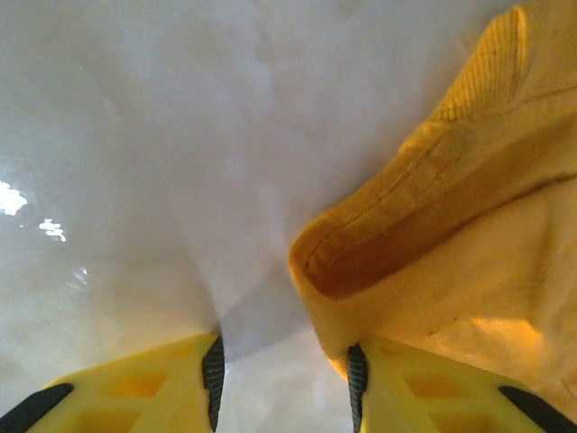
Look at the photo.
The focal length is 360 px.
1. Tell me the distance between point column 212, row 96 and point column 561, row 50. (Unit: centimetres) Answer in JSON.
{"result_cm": 7}
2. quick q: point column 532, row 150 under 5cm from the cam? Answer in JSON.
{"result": false}
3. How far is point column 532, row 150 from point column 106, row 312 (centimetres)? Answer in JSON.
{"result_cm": 10}
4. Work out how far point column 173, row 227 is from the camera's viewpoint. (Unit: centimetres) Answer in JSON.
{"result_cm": 8}
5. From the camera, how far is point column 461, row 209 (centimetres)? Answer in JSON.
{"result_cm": 9}
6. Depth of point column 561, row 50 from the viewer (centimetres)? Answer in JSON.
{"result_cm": 7}
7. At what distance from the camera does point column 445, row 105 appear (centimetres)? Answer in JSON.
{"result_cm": 8}
